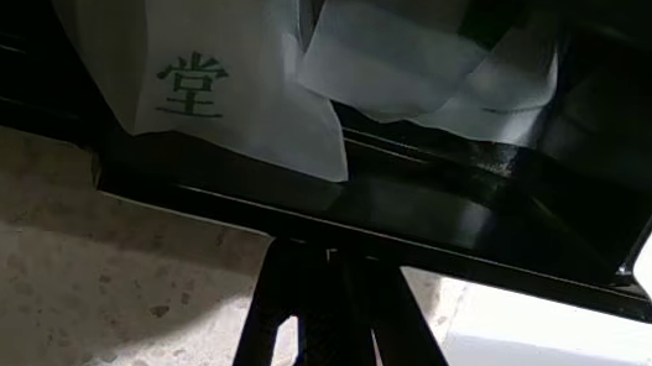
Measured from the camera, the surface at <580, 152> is 14.0cm away.
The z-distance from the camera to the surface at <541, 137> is 15.0cm.
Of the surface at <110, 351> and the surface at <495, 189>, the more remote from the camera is the surface at <110, 351>.
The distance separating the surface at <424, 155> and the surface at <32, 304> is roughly 9.0cm.
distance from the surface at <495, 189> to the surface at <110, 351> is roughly 9.4cm
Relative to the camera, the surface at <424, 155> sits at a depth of 14.8cm.
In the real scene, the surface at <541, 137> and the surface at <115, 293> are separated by 9.4cm, point to point.
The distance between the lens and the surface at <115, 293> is 17.5cm.
